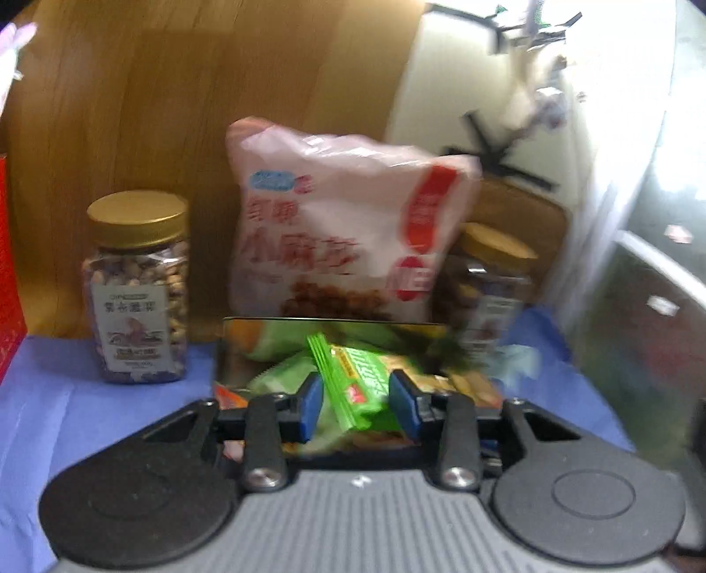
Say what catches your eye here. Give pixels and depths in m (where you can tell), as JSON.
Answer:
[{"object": "blue cloth", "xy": [88, 397], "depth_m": 0.202}, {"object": "green snack packet", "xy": [353, 388]}]

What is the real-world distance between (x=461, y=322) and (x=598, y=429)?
253 millimetres

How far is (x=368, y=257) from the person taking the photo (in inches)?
11.16

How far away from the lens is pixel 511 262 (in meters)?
0.321

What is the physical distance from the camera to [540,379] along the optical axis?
38.0cm

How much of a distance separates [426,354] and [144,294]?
10.11 inches

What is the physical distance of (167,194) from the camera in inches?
9.74

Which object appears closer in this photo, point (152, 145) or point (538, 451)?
point (538, 451)

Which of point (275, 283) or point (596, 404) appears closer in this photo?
point (275, 283)

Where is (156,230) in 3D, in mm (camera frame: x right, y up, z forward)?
(-148, 52, 201)

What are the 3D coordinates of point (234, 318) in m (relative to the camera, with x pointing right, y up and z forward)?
(-0.096, -0.013, 0.237)

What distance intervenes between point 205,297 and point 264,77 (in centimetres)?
22.5

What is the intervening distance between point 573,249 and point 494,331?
294 millimetres

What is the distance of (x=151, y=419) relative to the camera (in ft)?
0.714

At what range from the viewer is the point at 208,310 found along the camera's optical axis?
324 millimetres

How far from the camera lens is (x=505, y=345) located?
443 millimetres

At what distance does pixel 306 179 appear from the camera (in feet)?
0.808
